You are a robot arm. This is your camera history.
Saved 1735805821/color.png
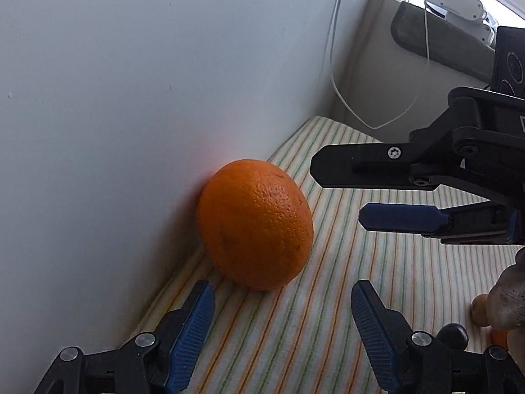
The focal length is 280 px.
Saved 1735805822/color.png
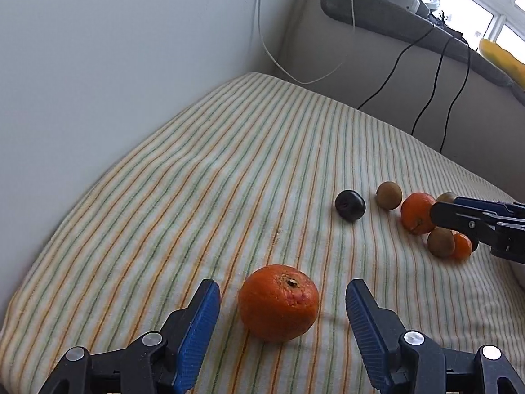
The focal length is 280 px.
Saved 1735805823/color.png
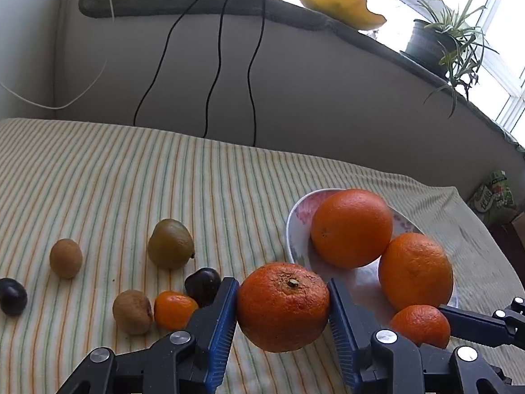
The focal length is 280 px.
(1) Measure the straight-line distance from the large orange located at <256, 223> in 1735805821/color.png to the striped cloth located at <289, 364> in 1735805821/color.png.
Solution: ~7.7 centimetres
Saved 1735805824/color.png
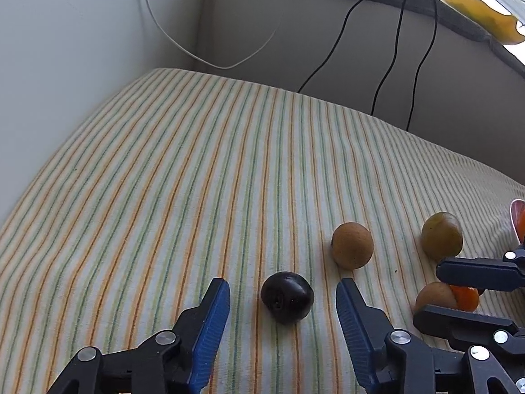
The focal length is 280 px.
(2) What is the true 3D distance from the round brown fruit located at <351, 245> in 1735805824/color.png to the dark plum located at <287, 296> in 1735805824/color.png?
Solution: Around 5.0 centimetres.
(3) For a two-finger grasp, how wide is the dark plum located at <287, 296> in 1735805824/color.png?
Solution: About 2.2 centimetres, judging by the image.
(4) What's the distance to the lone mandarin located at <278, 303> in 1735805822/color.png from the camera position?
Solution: I'd estimate 11.6 centimetres.
